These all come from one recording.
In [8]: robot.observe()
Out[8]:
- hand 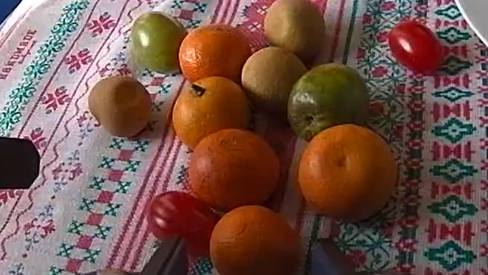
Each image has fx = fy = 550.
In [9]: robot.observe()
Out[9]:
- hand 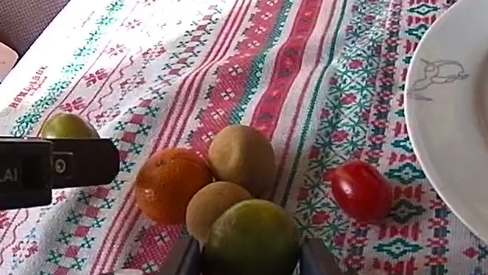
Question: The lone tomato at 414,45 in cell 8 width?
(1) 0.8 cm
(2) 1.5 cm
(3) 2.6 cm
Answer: 3

